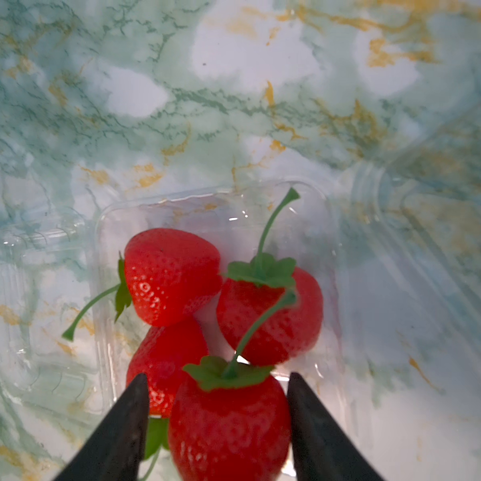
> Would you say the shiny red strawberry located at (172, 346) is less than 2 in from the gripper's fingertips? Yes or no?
Yes.
